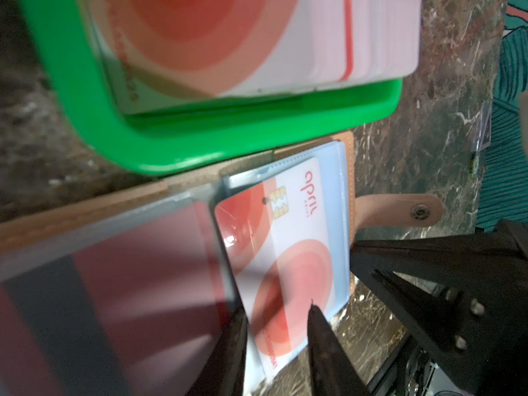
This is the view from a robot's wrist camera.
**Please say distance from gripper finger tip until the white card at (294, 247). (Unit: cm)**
2.9

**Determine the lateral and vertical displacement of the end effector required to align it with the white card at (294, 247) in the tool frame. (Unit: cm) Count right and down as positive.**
0.9, -2.1

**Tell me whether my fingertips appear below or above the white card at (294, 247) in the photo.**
below

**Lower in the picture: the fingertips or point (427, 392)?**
point (427, 392)

